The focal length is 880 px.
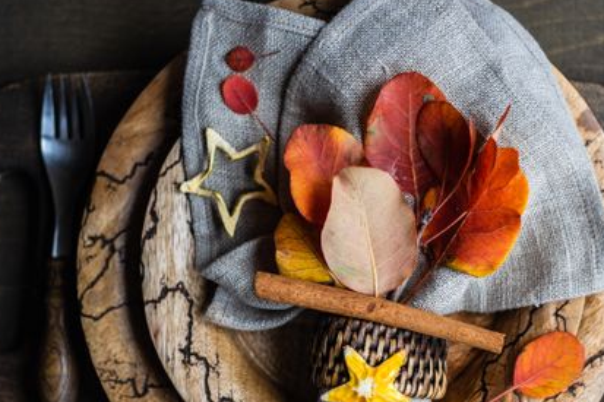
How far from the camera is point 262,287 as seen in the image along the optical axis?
1.89ft

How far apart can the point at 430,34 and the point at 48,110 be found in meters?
0.31

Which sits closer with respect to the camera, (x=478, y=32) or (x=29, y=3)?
(x=478, y=32)

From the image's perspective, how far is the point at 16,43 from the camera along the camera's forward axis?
77 centimetres

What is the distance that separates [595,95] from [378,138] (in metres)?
0.22

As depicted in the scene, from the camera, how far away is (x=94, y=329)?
25.3 inches

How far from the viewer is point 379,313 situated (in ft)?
1.83

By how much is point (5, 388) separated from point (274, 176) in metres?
0.30

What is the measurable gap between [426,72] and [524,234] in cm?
13

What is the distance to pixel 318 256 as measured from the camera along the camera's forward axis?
0.58m

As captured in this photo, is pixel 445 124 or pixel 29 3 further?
pixel 29 3

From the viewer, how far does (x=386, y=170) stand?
580mm

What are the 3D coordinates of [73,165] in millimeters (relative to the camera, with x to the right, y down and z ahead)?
(-182, -28, 704)

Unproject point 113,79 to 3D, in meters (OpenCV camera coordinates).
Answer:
(-0.15, -0.10, 0.72)

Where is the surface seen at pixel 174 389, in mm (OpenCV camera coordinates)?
(-93, 138, 638)

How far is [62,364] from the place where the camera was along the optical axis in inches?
26.7

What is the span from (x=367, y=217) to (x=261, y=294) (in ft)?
0.30

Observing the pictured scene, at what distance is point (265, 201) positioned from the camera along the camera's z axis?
62cm

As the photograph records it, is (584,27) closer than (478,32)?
No

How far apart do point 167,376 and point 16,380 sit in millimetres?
160

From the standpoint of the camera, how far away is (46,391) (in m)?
0.68
